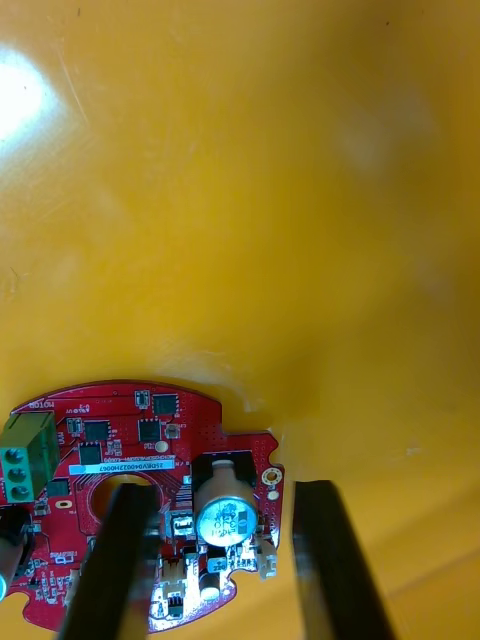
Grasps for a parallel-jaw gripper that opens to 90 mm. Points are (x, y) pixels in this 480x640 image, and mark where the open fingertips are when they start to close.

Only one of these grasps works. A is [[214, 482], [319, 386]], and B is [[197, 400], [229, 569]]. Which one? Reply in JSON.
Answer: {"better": "B", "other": "finger_hits_object"}

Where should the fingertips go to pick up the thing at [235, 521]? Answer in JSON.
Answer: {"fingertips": [[150, 506], [293, 476]]}

